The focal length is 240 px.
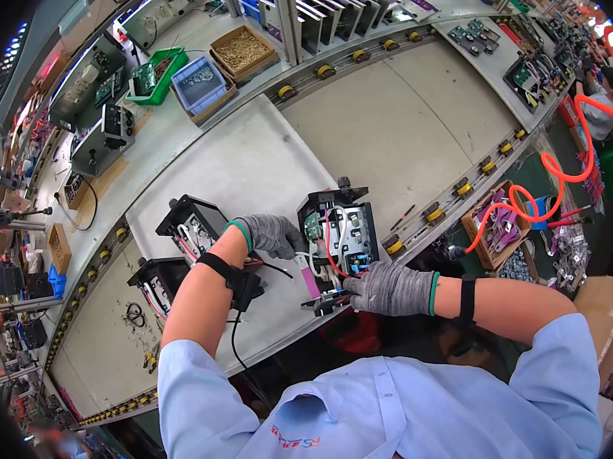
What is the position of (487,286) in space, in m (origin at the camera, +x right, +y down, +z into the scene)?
(0.239, 0.076, 0.237)

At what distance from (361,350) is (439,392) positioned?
1.980ft

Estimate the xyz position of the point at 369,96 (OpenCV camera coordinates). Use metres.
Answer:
(0.203, -0.443, 0.669)

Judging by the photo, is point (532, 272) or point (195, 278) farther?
point (532, 272)

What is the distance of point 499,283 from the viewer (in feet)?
0.722

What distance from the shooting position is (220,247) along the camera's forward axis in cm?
34.7

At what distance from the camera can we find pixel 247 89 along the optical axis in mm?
604

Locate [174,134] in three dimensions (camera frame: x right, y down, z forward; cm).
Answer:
(-42.8, -30.5, 62.8)

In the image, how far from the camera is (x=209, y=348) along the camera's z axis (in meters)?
0.269

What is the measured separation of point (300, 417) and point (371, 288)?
23.0 cm

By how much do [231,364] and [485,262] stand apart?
2.516 ft

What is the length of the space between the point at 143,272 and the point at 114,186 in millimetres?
405

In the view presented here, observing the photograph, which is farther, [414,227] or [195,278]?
[414,227]

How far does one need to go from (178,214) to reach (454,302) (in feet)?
1.739

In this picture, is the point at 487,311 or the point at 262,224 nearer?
the point at 487,311

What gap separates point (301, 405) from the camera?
28.8cm

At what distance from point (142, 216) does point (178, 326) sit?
1.760ft

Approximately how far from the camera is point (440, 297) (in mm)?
293

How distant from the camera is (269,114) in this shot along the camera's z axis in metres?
0.595

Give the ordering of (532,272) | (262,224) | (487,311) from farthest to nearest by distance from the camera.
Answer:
(532,272)
(262,224)
(487,311)

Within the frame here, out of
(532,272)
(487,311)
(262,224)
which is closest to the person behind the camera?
(487,311)

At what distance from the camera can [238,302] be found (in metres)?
0.370

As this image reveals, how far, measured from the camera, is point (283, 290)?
1.871 feet
